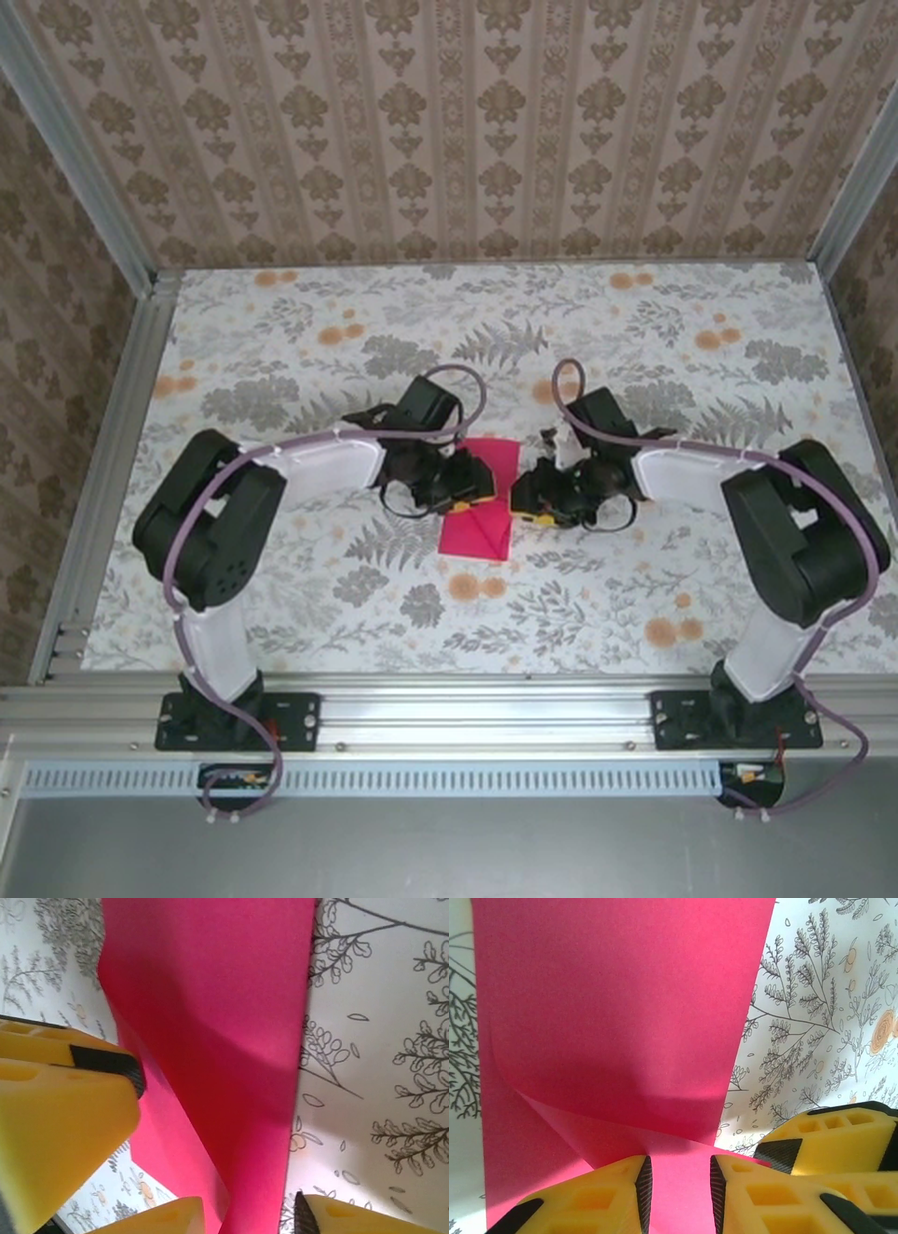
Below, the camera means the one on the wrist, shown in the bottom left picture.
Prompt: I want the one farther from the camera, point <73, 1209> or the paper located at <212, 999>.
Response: point <73, 1209>

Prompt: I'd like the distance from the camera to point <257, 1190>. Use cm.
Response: about 12.2 centimetres

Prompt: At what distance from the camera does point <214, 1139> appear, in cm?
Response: about 12.8 centimetres

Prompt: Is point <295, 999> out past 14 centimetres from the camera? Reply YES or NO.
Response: NO

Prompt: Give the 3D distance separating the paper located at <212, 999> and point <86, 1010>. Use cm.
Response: about 9.5 centimetres

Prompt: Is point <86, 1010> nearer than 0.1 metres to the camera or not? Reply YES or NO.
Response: NO

